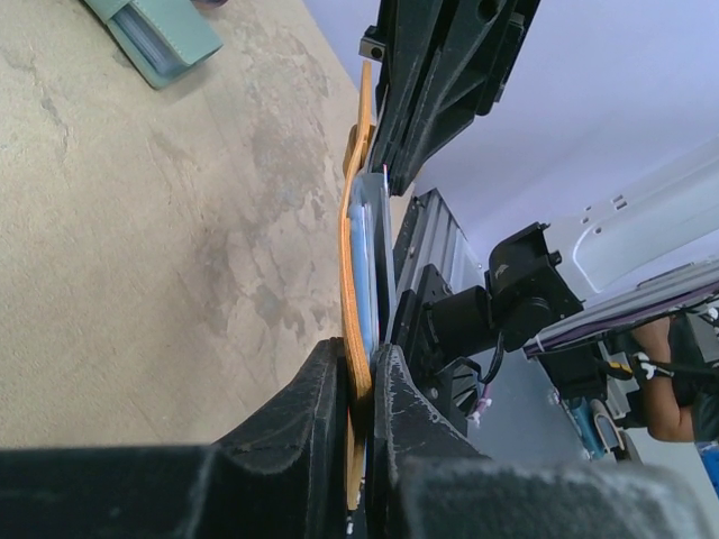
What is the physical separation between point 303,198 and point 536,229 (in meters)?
0.205

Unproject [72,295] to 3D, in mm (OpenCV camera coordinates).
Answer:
(-121, 11, 210)

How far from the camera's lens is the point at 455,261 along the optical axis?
0.672m

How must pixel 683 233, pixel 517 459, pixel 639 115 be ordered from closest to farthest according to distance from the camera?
pixel 683 233 → pixel 517 459 → pixel 639 115

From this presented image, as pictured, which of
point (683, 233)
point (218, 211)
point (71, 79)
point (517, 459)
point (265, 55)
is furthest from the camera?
point (517, 459)

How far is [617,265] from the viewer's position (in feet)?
1.257

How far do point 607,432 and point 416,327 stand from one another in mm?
659

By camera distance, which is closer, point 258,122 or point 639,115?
point 258,122

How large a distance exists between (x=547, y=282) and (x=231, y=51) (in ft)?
1.064

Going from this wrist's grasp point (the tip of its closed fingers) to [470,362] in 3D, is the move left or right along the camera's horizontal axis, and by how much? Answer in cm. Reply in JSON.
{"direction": "right", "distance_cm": 10.8}

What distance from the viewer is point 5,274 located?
19.1 cm

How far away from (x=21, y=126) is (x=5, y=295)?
0.083 m

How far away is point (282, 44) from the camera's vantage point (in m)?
0.490

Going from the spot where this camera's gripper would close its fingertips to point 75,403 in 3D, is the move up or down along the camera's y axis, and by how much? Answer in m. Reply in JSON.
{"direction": "down", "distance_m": 0.027}

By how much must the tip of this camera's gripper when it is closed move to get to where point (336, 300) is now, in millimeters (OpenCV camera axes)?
(-19, -1, 235)

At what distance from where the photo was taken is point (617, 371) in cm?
87.9

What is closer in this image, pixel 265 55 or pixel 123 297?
pixel 123 297

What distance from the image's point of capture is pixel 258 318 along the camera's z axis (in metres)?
0.301

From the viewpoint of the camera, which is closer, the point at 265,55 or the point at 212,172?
the point at 212,172

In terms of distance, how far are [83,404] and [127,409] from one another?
0.061ft

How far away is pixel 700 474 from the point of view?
7.746 ft

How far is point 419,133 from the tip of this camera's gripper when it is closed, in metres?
0.101

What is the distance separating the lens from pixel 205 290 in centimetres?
27.4

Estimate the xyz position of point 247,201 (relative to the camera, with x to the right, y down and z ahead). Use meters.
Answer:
(-0.076, -0.047, 0.338)

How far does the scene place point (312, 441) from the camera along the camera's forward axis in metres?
0.076

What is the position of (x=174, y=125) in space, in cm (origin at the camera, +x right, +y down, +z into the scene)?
(-11.5, -9.0, 30.7)
